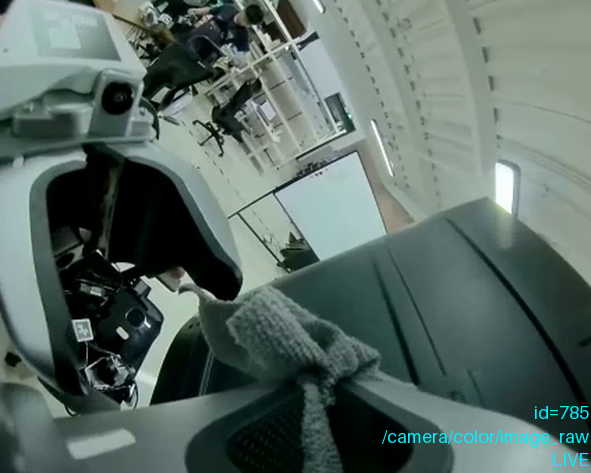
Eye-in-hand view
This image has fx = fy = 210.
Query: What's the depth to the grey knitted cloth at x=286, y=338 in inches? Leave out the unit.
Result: 3.6
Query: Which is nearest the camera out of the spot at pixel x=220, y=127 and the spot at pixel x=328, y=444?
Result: spot at pixel x=328, y=444
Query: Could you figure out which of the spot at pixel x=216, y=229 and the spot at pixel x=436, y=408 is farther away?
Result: spot at pixel x=216, y=229
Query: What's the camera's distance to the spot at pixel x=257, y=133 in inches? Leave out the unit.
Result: 169.6
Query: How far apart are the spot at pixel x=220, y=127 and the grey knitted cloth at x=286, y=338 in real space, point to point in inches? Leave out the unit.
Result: 142.4
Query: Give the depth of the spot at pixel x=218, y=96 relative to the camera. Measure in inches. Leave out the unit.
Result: 149.2
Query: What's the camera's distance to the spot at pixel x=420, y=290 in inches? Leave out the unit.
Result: 8.9
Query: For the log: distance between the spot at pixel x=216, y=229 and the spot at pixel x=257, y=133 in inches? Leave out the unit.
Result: 188.3
